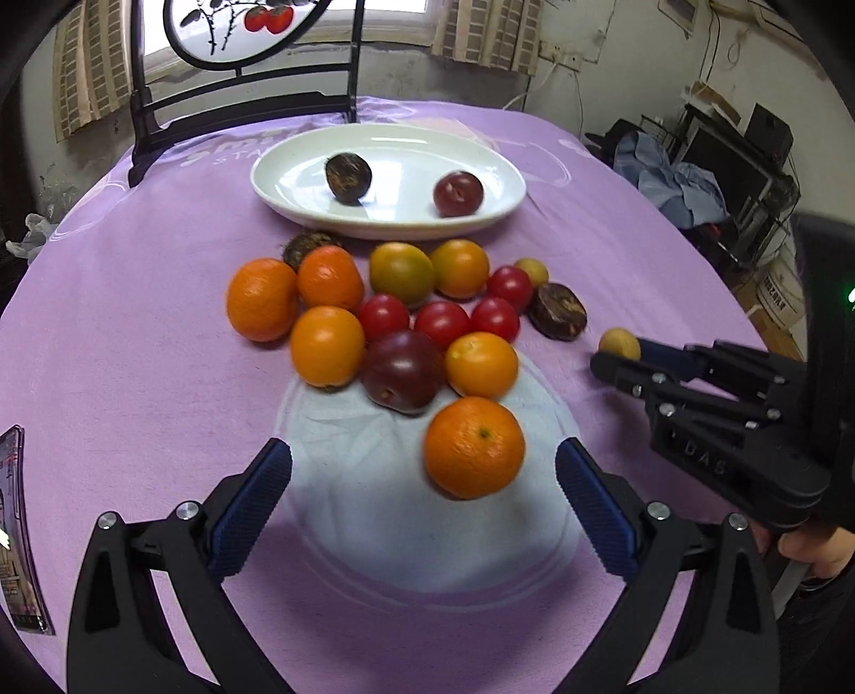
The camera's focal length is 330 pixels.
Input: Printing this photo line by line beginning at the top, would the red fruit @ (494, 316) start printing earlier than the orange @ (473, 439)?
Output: yes
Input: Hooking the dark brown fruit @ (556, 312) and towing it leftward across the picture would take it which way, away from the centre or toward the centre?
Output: toward the centre
